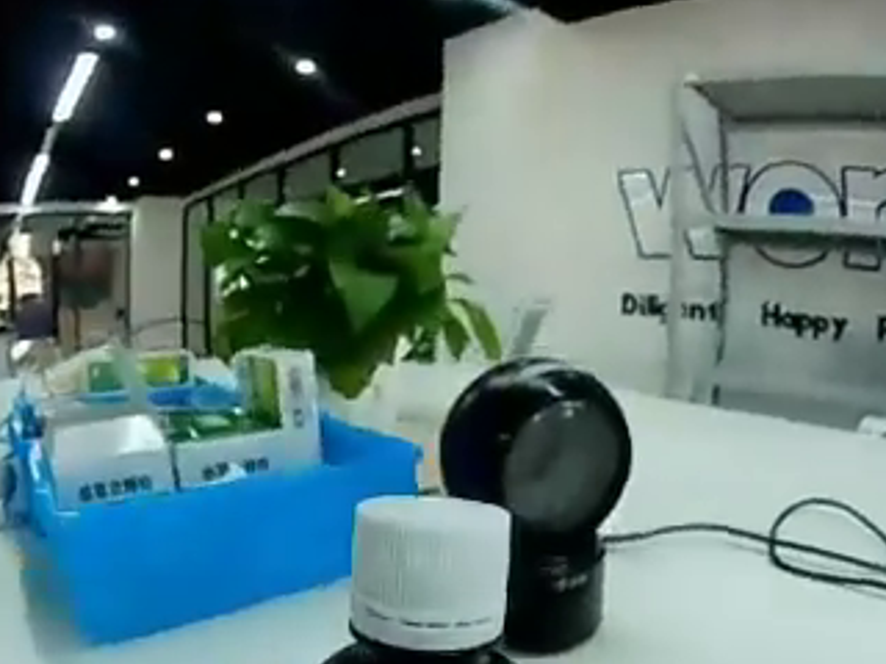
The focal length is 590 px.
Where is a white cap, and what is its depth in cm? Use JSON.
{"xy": [427, 557], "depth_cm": 9.0}
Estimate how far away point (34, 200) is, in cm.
514.6
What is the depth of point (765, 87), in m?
1.73
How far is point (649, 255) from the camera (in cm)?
258.6
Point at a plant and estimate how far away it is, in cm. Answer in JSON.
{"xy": [341, 280], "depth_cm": 55.7}
